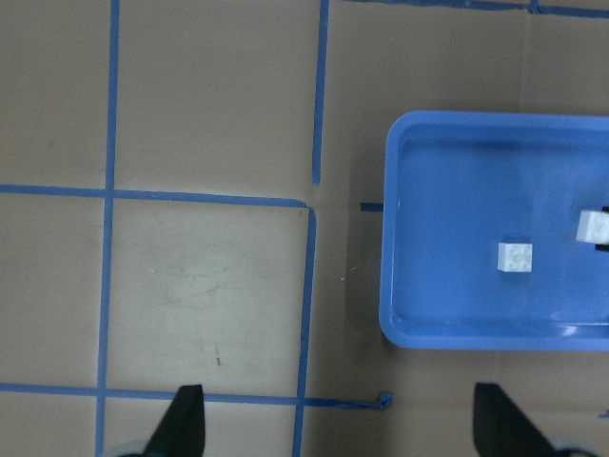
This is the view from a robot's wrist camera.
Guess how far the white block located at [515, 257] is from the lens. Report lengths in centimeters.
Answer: The camera is 51.8 cm from the white block located at [515, 257].
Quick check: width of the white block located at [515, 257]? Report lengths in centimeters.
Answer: About 3.7 cm.
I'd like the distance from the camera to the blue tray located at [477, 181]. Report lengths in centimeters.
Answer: That's 53.3 cm.
